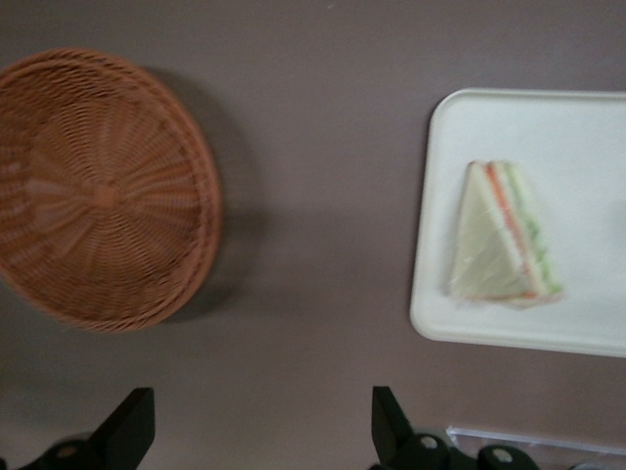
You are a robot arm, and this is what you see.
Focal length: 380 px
Please tell me the depth of the point at 495,272 as seen from the camera. [metres] No need to be exact. Tell me briefly. -> Somewhere near 0.41 m.
For my depth test, please say which of the point at 127,44 and the point at 598,26 is the farther object. Answer in a sentence. -> The point at 127,44 lies farther out.
Is the point at 306,180 more than 0.2 m from where the picture was taken? -> Yes.
How far is the point at 495,272 from the point at 232,147 in metres? No need to be exact. Tell me briefly. -> roughly 0.32 m
Roughly how far is the point at 376,185 from the point at 411,284 in the actual scene in metres? No need to be exact. Tell me briefly. -> Best guess: 0.12 m.
I need to know if the point at 411,284 is closer than 0.78 m to the camera. -> Yes.
